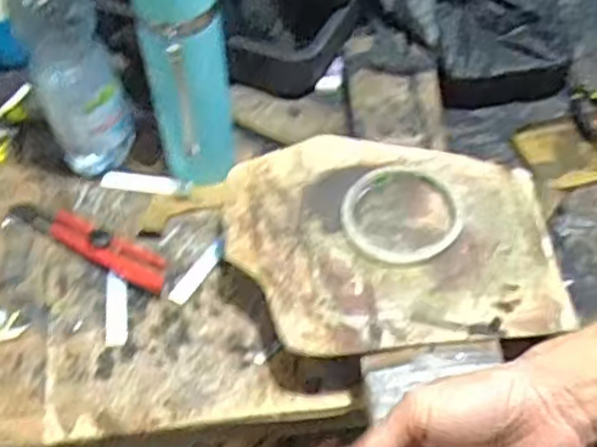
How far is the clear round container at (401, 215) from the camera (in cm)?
60.4
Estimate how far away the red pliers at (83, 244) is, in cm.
68.2
